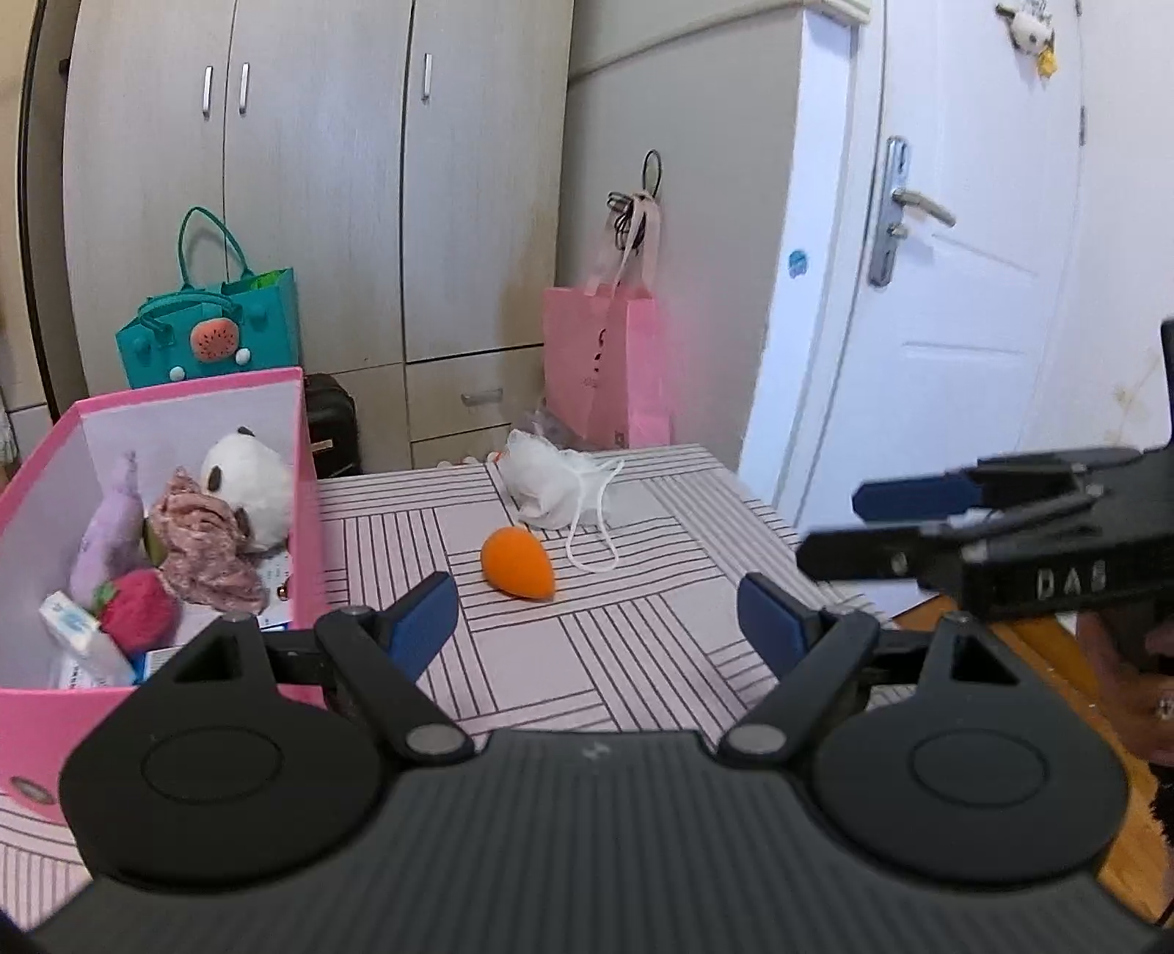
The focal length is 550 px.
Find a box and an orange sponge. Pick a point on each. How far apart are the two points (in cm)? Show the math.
Box: at (169, 425), depth ~ 32.3 cm
Orange sponge: at (515, 564), depth ~ 32.8 cm
Gap in the image plane ~ 28.7 cm
Depth gap = 32.8 - 32.3 = 0.5 cm
Distance = sqrt(gap in the image plane**2 + depth gap**2) = sqrt(28.7**2 + 0.5**2) = 28.7 cm
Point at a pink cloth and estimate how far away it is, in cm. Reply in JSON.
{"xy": [202, 534], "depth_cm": 24.1}
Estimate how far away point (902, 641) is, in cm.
8.6
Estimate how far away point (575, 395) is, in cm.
100.6
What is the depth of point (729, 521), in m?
0.443
